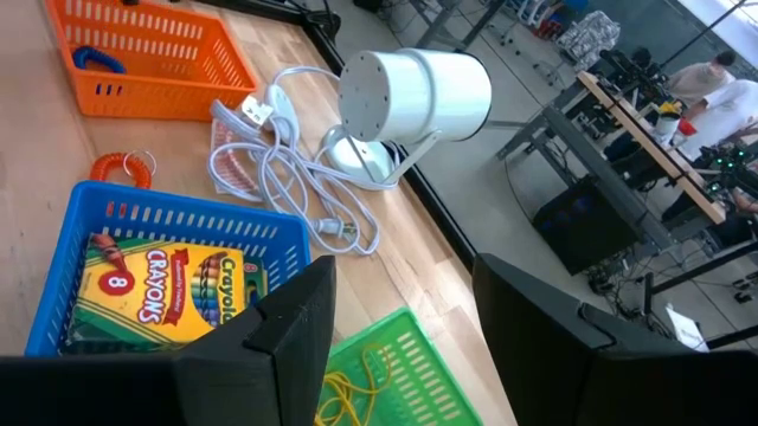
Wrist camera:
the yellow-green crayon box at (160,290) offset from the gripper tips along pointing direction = 11.4 centimeters.
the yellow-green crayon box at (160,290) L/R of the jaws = Left.
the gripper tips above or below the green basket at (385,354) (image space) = Above.
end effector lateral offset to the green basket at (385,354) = 0.5 centimeters to the left.
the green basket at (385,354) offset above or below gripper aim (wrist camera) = 17.9 centimeters down.
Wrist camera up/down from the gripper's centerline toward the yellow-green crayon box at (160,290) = Down.
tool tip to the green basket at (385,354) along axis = 17.5 centimeters.
